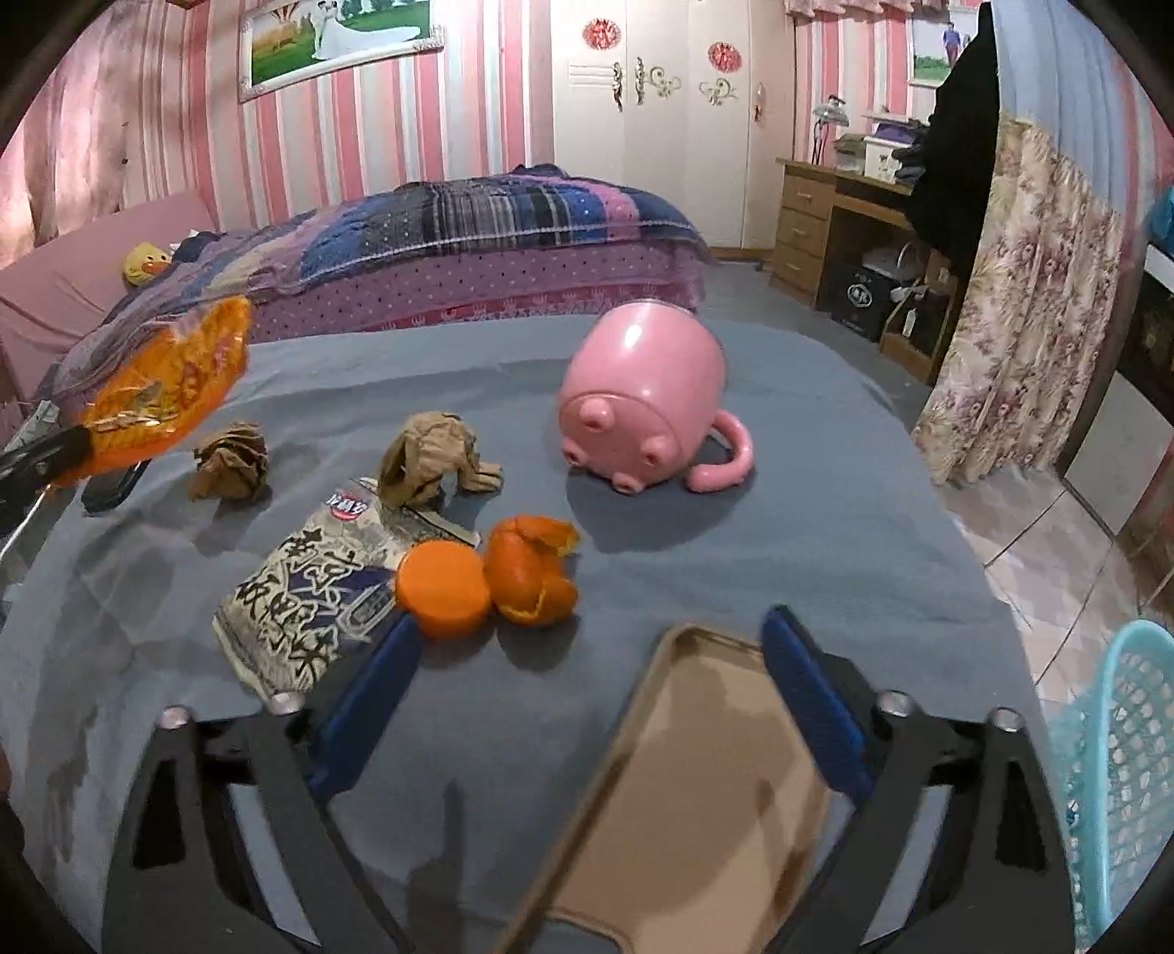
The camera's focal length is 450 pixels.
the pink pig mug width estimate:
79 mm.
